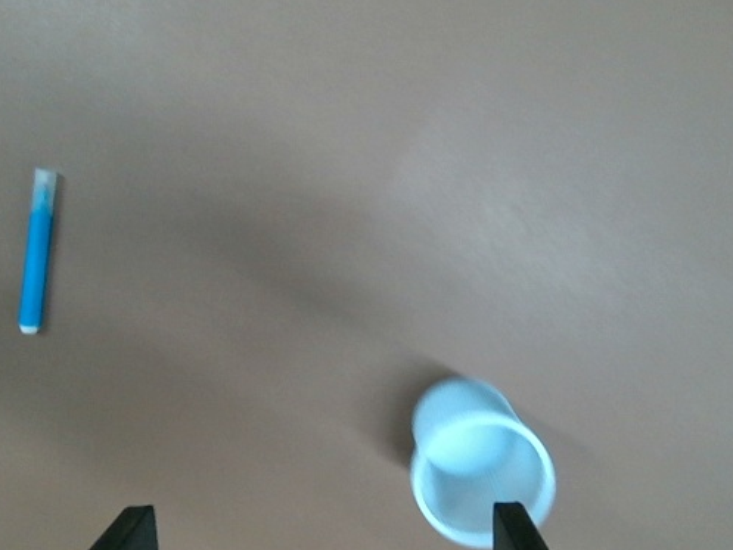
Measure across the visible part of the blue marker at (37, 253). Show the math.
Actual size ≈ 13.3 cm
Edge pixels: (28, 334), (47, 170)
Size in the image = √((47 − 28)² + (334 − 170)²) = 165 px
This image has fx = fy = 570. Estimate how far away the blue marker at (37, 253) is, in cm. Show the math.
Distance = focal length × actual size / size in the image = 570 × 13.3 / 165 = 45.9 cm
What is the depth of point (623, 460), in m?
0.456
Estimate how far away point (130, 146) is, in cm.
43.6
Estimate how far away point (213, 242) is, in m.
0.445
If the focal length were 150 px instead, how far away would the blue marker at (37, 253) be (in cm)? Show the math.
Distance = focal length × actual size / size in the image = 150 × 13.3 / 165 = 12.1 cm
